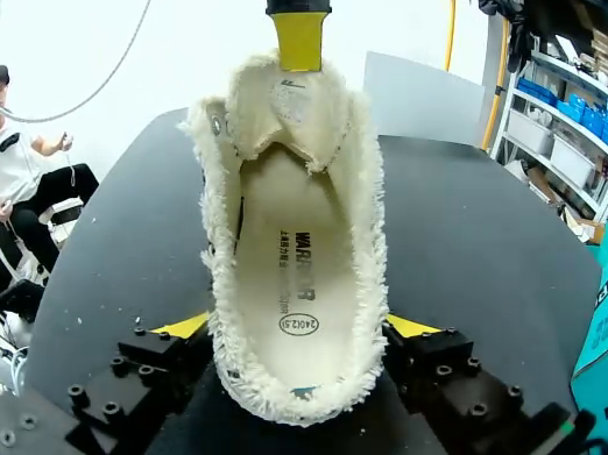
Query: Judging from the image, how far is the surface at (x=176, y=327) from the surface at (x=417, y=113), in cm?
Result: About 43.8 cm.
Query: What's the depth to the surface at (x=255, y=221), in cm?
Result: About 13.6 cm.
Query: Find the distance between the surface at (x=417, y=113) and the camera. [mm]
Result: About 357 mm.
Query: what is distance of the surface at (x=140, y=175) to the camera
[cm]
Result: About 25.5 cm.
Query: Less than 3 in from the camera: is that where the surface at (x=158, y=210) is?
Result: No.
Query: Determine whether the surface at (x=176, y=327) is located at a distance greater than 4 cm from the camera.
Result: Yes.
